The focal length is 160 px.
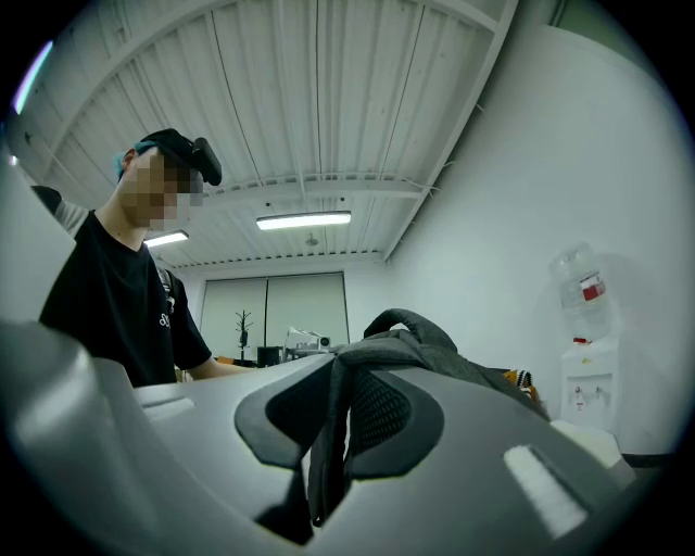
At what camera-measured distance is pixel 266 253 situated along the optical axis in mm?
3231

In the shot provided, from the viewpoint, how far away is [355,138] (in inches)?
53.17

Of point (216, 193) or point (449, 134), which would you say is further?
point (216, 193)

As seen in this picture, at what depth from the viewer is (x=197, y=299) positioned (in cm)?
304.3

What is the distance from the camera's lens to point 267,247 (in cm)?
301.3

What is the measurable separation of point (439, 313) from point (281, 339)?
2.90m

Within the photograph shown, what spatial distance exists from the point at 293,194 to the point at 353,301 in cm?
230.3

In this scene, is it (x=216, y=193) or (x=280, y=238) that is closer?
(x=216, y=193)

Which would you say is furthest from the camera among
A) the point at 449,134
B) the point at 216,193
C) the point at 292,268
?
the point at 292,268

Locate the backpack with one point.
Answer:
(331,418)

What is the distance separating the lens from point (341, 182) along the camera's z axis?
5.931 feet

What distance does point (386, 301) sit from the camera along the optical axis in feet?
10.80

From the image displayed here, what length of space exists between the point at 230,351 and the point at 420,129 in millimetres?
4777

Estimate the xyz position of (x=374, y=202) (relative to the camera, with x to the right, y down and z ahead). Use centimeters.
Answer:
(38.1, -102.2, 221.8)

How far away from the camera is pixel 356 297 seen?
3365mm

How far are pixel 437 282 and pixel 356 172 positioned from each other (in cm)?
171.2

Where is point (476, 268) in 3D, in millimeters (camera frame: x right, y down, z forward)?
(1234, -49, 1335)

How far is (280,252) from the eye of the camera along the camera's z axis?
3261 mm
